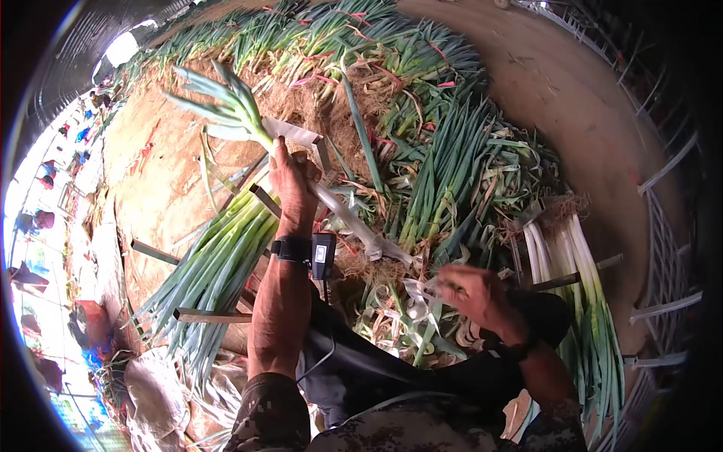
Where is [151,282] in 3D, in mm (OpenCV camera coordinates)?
(-1193, 334, 903)

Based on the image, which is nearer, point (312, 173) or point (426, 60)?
point (312, 173)

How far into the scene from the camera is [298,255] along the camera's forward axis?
333mm

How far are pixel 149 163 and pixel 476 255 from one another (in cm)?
230.6

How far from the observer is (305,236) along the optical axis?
34.7 centimetres

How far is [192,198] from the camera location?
1073 millimetres

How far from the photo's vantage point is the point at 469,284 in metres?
0.311

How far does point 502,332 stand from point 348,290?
2.056 ft

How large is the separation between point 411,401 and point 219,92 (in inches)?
29.24

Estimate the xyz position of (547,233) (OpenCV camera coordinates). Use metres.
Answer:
(0.673, 0.031, 0.615)

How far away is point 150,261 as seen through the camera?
949 mm

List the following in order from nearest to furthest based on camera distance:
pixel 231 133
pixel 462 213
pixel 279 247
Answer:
pixel 279 247
pixel 231 133
pixel 462 213

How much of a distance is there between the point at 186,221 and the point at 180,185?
31.4 cm

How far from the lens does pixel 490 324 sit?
276 millimetres

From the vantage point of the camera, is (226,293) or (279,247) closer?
(279,247)

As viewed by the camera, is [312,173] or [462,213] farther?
[462,213]

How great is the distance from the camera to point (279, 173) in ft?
1.157

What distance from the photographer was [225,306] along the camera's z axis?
565 millimetres

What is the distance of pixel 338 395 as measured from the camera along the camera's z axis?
1.152 ft

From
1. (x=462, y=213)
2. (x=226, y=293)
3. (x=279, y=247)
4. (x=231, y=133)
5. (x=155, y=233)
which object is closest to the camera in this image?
(x=279, y=247)

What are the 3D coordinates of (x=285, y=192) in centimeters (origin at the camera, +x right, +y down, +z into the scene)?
(-11.5, -5.1, 34.9)

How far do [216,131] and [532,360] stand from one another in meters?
0.762

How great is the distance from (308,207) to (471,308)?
0.979 feet
